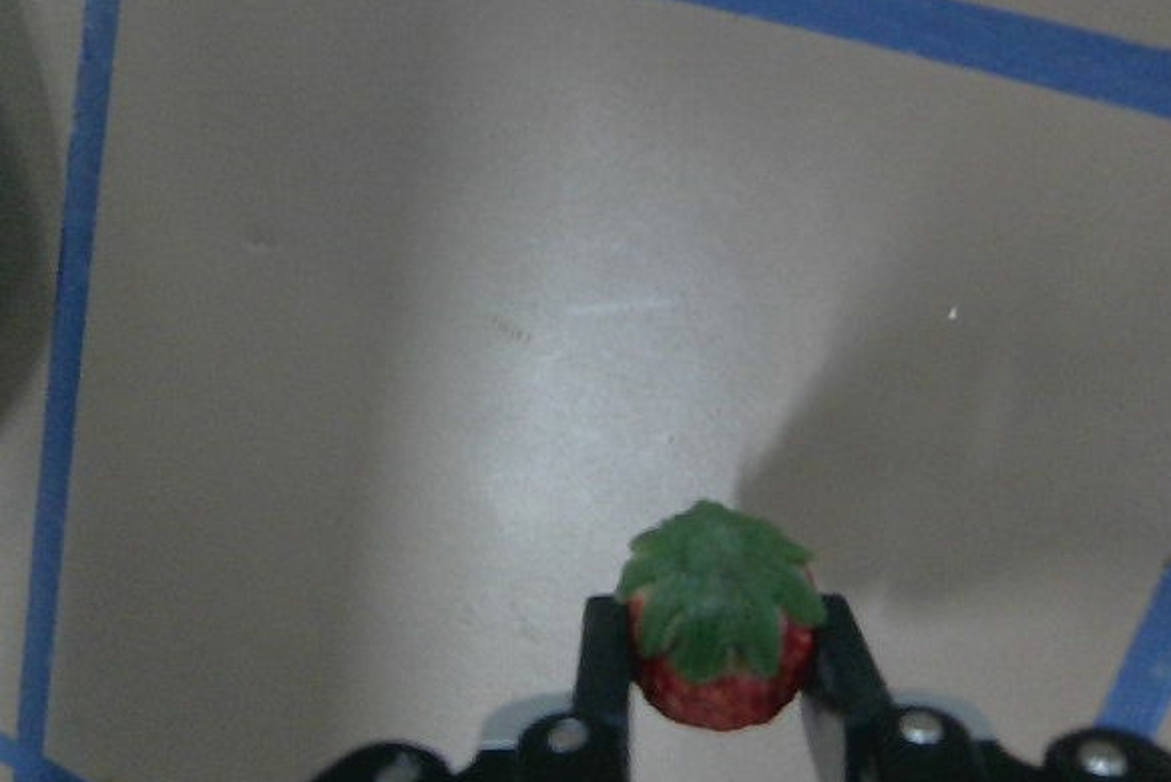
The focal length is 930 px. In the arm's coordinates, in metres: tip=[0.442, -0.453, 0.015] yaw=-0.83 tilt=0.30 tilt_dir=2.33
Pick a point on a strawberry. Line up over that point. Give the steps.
Strawberry: at (720, 596)
Spot straight below the gripper: (715, 654)
Gap right in the picture ≈ 0.008 m
Gap up in the picture ≈ 0.022 m
Picture right, in the arm's axes = (cos(yaw), sin(yaw)) = (cos(-0.83), sin(-0.83)) = (0.675, -0.738)
Picture up, in the arm's axes = (-sin(yaw), cos(yaw)) = (0.738, 0.675)
Move = gap right * picture right + gap up * picture up = 0.008 * (0.675, -0.738) + 0.022 * (0.738, 0.675) = (0.022, 0.009) m
New position = tip + move = (0.442, -0.453) + (0.022, 0.009) = (0.464, -0.444) m
Length of the move = sqrt(0.022^2 + 0.009^2) = 0.024 m
Lined up before moving (within 0.02 m)? 0.024 >= 0.02, so no
